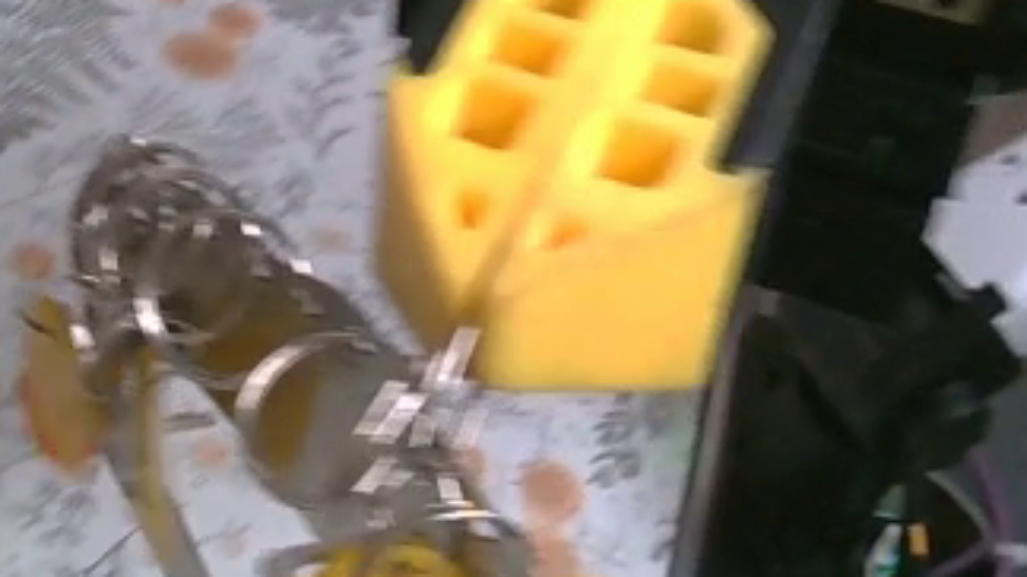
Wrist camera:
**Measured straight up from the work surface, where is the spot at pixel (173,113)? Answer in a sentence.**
Relative to the work surface, the height of the spot at pixel (173,113) is 0.0 cm.

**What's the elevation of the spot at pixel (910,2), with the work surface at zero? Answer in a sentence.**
The spot at pixel (910,2) is 33.1 cm above the work surface.

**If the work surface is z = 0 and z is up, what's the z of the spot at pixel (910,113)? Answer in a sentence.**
Measured up from the work surface, the spot at pixel (910,113) is at 31.7 cm.

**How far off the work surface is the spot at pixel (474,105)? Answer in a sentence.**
The spot at pixel (474,105) is 31.7 cm above the work surface.

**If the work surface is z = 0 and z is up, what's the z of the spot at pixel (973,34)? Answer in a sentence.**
Relative to the work surface, the height of the spot at pixel (973,34) is 33.1 cm.

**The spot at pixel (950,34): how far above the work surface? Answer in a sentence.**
The spot at pixel (950,34) is 32.9 cm above the work surface.

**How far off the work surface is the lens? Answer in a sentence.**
The camera is 41.1 cm above the work surface.

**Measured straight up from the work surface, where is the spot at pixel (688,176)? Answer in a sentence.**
Measured up from the work surface, the spot at pixel (688,176) is at 32.5 cm.

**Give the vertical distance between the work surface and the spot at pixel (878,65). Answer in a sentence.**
Measured up from the work surface, the spot at pixel (878,65) is at 31.9 cm.

